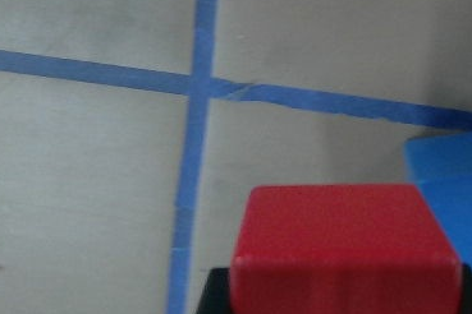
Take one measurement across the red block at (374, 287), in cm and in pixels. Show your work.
Physical span ~ 4.9 cm
Edges: (230, 287), (459, 287)
Span in pixels = 459 - 230 = 229 px
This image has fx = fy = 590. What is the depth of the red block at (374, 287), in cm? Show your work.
Distance from the camera = focal length * physical span / span in pixels = 590 * 4.9 / 229 = 12.6 cm
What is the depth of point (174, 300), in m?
0.30
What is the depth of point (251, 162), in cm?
28.3
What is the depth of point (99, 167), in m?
0.29
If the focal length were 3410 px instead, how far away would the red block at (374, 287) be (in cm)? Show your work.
Distance from the camera = focal length * physical span / span in pixels = 3410 * 4.9 / 229 = 73.0 cm
